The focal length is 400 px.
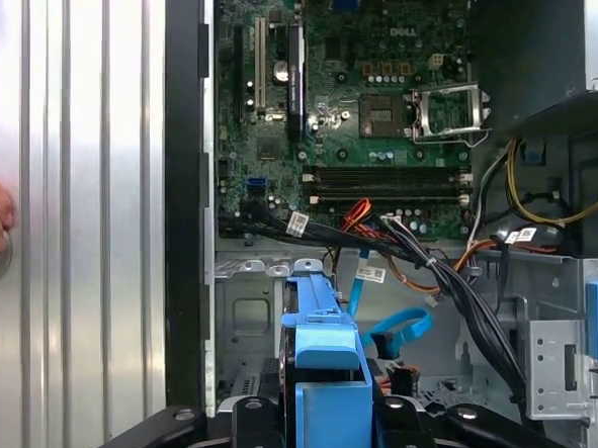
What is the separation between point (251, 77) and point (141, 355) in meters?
0.29

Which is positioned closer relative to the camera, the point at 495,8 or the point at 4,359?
the point at 495,8

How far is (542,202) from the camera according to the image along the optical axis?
40.3 cm

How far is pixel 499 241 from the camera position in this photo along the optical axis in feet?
1.18

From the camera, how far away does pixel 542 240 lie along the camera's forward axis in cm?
39.6

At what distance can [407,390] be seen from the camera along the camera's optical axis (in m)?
0.22

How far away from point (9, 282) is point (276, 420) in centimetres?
40.1

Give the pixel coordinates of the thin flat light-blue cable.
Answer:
[400, 330]

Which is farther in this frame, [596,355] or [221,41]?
[221,41]

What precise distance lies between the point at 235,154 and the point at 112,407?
0.28 metres

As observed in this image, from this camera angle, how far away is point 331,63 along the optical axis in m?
0.39

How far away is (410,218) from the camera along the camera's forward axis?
0.38m

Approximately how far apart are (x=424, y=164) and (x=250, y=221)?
0.18 m

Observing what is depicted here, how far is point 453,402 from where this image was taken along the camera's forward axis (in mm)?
362

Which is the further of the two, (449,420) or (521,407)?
(521,407)

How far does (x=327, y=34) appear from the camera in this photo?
1.278 ft

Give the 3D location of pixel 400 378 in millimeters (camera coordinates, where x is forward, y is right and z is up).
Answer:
(229, 57, -88)

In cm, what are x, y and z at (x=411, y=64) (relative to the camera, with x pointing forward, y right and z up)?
(39.1, 10.9, 15.6)
